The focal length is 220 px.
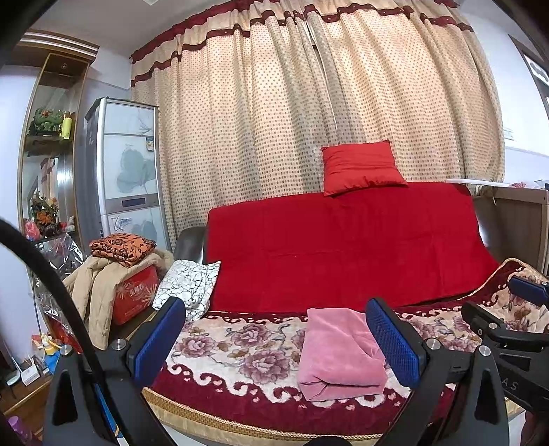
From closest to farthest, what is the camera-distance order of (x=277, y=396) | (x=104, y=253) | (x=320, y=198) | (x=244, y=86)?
1. (x=277, y=396)
2. (x=104, y=253)
3. (x=320, y=198)
4. (x=244, y=86)

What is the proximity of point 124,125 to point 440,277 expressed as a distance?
1.858m

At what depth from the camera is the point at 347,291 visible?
2.518ft

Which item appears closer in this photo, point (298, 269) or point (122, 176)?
point (298, 269)

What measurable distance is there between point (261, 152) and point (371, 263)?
33.12 inches

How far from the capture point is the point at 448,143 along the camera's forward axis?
0.883 metres

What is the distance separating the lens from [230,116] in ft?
3.962

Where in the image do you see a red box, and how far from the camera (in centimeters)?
[135, 293], 71.6 centimeters

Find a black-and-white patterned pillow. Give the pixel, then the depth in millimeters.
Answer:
(191, 286), 873 millimeters

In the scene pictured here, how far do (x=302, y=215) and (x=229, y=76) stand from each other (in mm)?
1050

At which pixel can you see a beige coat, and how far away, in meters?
(92,286), 0.558 meters

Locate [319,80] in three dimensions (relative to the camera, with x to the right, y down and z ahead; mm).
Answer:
(267, -864, 1074)

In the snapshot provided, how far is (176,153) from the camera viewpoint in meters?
1.314

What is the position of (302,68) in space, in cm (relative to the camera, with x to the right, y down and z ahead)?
(17.0, -94.7, 106.0)

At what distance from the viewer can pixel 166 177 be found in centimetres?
135.3

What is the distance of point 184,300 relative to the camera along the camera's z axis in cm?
77.6

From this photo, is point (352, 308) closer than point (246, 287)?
Yes

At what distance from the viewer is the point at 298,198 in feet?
3.352

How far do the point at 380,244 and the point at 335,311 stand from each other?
1.290 ft

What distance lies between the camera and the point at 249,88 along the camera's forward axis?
1161 mm

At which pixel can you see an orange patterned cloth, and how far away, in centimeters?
[122,248], 70.9 centimeters
